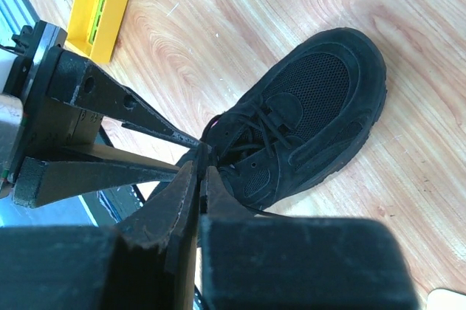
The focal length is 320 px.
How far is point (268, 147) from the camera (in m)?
0.240
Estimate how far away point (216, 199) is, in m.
0.096
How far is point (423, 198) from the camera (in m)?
0.259
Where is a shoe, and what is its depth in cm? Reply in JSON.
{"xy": [292, 132], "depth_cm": 23.9}
